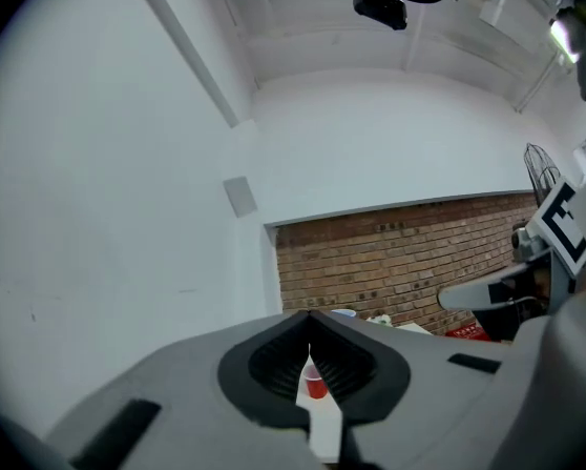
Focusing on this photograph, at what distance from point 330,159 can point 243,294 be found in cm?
98.3

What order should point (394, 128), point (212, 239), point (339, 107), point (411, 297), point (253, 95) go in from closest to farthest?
point (212, 239), point (411, 297), point (394, 128), point (339, 107), point (253, 95)

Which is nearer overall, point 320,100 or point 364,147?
point 364,147

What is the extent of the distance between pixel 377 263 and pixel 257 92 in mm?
1939

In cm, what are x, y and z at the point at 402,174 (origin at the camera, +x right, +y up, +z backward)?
(69.0, 39.1, -83.0)

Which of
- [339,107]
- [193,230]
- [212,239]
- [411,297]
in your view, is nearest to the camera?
[193,230]

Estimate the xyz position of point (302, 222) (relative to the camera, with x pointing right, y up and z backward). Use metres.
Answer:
(0.068, 0.087, -1.082)

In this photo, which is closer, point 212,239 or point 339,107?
point 212,239

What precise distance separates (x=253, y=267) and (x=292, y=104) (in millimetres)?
1357

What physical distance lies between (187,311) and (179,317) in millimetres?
42

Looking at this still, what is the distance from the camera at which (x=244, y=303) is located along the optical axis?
0.83 metres

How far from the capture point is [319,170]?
0.95 metres

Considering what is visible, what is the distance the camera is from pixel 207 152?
742mm

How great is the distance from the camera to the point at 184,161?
22.91 inches

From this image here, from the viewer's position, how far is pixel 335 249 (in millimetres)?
992

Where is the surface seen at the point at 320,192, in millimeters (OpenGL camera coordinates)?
(166, 254, -923)

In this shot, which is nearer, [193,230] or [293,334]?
[293,334]

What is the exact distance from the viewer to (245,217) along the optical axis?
95.4 centimetres

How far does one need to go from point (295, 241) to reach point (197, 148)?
2.566 feet

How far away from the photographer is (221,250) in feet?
2.52

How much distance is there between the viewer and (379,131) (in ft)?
3.00

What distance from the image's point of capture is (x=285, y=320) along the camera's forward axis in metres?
0.09

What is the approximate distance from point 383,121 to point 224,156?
3.826 ft
